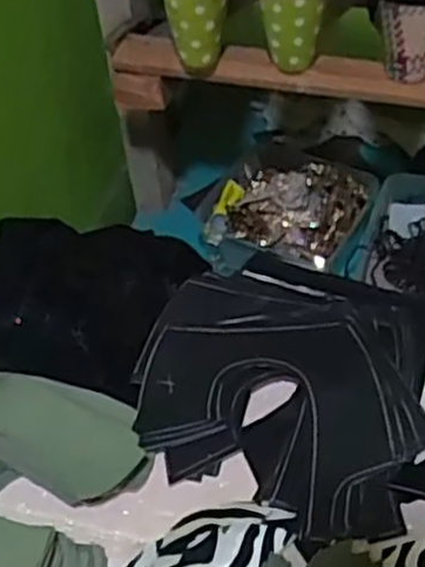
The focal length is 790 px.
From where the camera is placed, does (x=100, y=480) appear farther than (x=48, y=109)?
No

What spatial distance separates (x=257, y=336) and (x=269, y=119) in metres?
0.542

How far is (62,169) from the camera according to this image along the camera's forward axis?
0.940 meters

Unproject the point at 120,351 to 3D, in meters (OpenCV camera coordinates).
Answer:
(-0.071, 0.054, 0.606)

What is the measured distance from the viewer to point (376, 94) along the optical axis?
0.702 metres

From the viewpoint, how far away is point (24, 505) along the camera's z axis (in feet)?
1.821

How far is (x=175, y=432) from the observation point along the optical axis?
0.570 m

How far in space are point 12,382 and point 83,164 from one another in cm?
44.0

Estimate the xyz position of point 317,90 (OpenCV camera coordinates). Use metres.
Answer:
(0.094, -0.168, 0.722)

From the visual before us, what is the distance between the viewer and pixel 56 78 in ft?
2.968

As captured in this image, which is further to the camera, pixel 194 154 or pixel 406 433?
pixel 194 154

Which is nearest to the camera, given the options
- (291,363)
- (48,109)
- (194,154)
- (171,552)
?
(171,552)

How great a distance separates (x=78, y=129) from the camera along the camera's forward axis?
942 mm

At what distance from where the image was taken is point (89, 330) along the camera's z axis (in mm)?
604

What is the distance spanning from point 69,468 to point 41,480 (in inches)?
0.90

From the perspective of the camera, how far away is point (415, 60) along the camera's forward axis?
667 millimetres

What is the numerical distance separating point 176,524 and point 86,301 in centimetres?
18.4

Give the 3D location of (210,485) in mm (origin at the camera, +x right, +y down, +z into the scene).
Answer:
(-1, 147, 559)

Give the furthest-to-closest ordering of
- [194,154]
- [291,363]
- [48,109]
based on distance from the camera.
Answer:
[194,154], [48,109], [291,363]

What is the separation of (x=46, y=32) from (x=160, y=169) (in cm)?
19.0

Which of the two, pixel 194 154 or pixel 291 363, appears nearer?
pixel 291 363

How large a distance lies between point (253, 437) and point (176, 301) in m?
0.126

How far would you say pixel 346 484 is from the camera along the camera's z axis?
1.772ft
